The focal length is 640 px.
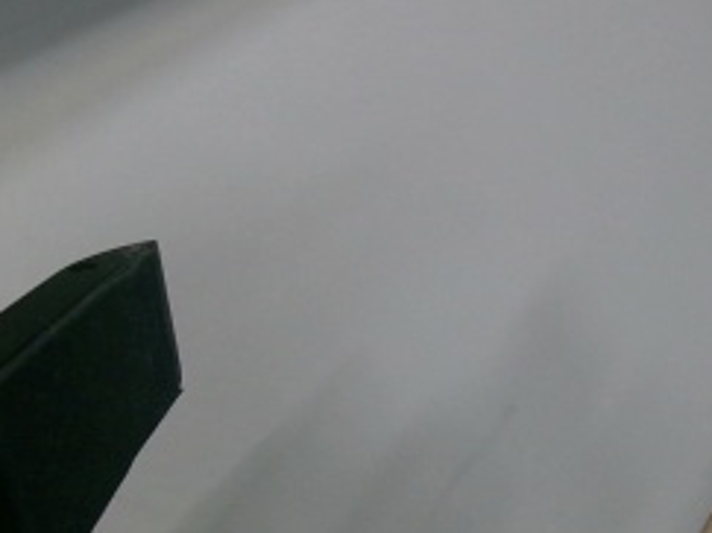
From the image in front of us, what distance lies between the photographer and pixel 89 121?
0.182 m

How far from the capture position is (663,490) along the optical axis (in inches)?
4.94

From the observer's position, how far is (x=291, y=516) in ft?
0.403

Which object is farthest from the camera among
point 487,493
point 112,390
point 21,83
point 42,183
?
point 21,83

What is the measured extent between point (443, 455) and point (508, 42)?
0.142m

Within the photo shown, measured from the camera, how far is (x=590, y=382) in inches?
5.50

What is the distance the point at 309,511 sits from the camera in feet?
0.405

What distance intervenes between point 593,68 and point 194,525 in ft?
0.580

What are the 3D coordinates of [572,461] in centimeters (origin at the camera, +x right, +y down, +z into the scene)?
(4.6, 4.1, 12.9)

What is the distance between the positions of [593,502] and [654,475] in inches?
0.61

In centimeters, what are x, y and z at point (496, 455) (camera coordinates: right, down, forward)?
(3.0, 4.0, 13.0)

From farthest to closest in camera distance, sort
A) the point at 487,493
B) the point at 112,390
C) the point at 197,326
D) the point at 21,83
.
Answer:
the point at 21,83 → the point at 197,326 → the point at 487,493 → the point at 112,390

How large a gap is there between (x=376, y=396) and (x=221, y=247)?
5.4 centimetres

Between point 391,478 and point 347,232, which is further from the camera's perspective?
point 347,232

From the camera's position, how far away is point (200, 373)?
14.0cm

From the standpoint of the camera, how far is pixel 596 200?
0.171m

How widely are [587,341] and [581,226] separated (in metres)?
0.035

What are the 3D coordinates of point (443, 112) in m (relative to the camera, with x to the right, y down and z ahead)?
(0.027, -0.046, 0.189)

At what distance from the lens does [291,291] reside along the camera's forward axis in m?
0.153

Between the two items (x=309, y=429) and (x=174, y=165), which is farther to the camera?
(x=174, y=165)

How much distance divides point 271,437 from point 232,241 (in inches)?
2.04

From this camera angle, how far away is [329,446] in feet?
0.430
